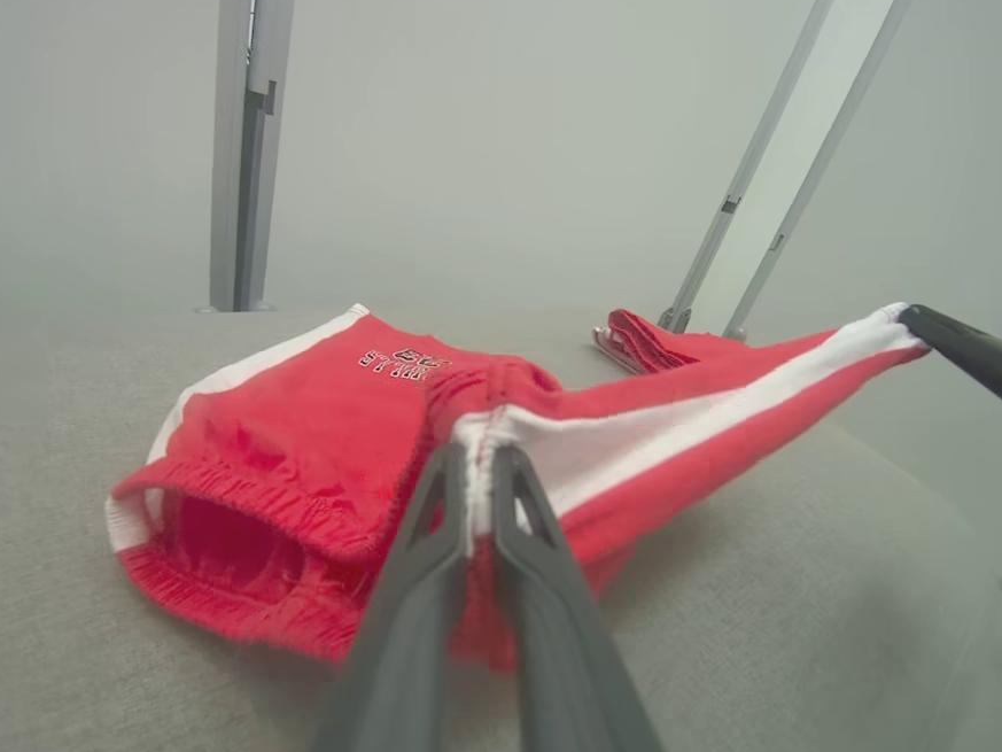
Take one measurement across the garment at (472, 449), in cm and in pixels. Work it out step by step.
Physical size ≈ 35.8 cm
Edge pixels: (113, 543), (911, 336)
Size in the image = √((911 − 113)² + (543 − 336)²) = 824 px
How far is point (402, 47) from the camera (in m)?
0.66
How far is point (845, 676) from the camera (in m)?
0.29
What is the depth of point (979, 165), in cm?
90.2
